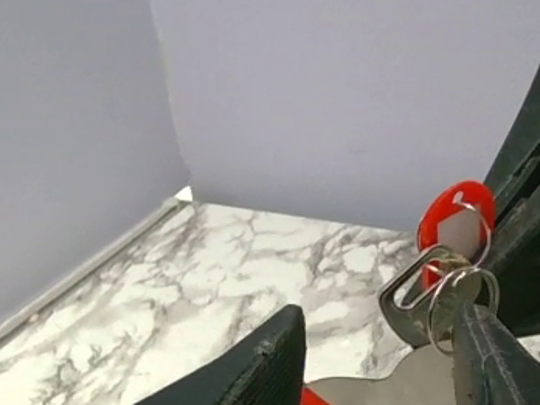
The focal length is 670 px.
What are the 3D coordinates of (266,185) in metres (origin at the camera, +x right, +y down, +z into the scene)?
(-0.001, -0.023, 0.937)

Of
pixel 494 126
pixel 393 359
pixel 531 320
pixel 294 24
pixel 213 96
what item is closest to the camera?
pixel 531 320

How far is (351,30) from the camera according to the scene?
77.3 centimetres

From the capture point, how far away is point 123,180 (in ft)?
2.900

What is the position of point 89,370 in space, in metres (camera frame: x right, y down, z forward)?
(-0.160, 0.153, 0.649)

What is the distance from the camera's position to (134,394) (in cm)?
60.9

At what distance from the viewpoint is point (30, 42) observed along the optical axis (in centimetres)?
74.2

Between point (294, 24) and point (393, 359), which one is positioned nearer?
point (393, 359)

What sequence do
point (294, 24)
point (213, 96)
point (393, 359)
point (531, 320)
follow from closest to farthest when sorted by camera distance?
point (531, 320) < point (393, 359) < point (294, 24) < point (213, 96)

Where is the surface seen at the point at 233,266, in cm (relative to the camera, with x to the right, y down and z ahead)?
(-3.7, 7.2, 78.0)

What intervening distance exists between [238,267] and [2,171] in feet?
0.824

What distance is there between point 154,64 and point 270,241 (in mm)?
279

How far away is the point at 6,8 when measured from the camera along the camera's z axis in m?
0.714

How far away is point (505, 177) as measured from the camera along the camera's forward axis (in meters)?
0.174

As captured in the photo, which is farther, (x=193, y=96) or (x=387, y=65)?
(x=193, y=96)

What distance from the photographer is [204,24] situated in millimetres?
868

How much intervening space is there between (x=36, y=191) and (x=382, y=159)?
38.5 cm

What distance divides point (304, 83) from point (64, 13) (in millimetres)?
267

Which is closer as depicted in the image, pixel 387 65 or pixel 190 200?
pixel 387 65

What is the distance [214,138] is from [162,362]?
38.0cm

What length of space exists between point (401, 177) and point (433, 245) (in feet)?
2.186

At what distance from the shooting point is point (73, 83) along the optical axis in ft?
2.621

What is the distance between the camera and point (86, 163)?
827 millimetres
